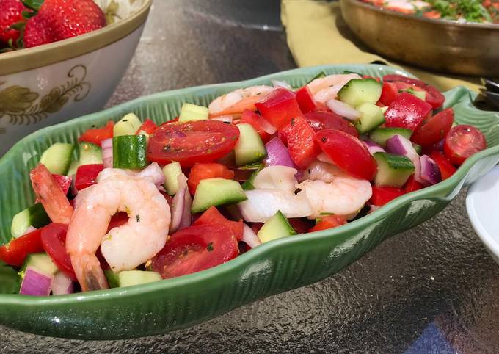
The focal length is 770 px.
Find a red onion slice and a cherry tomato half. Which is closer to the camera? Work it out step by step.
Red onion slice: pixel (36, 283), depth ≈ 28.8 cm
Cherry tomato half: pixel (191, 142), depth ≈ 33.0 cm
Comparison: 28.8 < 33.0
Closer to the camera: red onion slice
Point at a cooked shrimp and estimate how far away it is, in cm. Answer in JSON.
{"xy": [120, 237], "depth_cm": 29.0}
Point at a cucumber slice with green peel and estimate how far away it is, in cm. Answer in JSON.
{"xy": [216, 194], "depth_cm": 30.7}
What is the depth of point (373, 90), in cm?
37.1
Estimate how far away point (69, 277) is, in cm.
29.5
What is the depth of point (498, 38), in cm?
42.6
